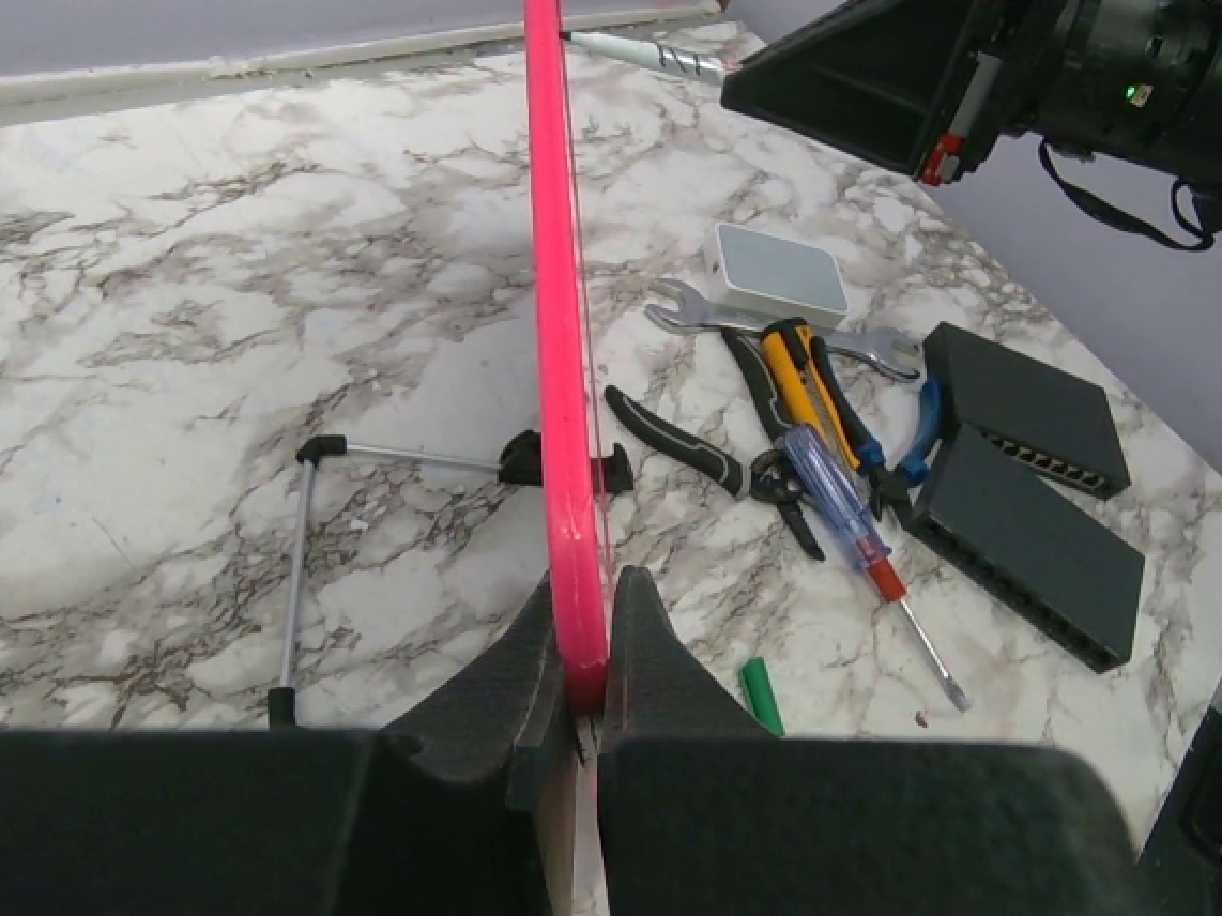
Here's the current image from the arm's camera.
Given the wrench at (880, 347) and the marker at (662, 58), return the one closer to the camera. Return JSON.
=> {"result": "marker"}
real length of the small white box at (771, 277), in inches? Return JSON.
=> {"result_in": 4.2}
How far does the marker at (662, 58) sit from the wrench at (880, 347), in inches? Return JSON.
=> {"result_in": 13.7}
